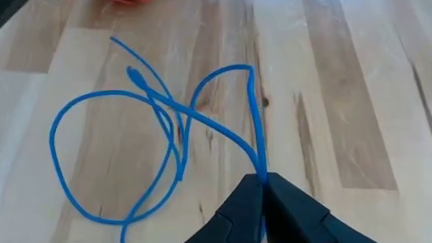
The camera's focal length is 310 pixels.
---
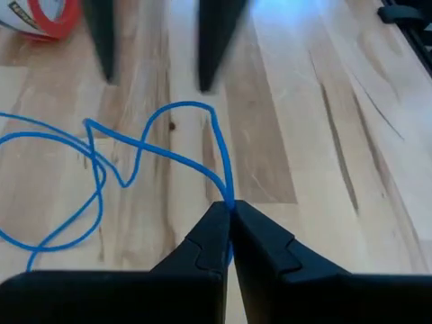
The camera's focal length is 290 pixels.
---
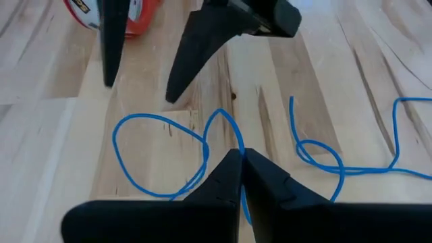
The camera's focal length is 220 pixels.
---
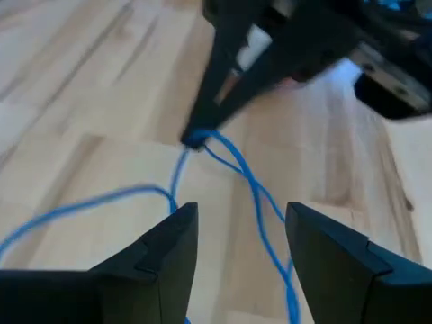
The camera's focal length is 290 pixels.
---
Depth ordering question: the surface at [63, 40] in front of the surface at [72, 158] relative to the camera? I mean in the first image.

no

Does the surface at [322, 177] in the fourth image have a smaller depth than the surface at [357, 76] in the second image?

yes

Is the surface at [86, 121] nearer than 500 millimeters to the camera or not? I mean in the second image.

yes

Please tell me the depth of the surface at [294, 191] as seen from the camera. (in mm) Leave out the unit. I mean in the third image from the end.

230

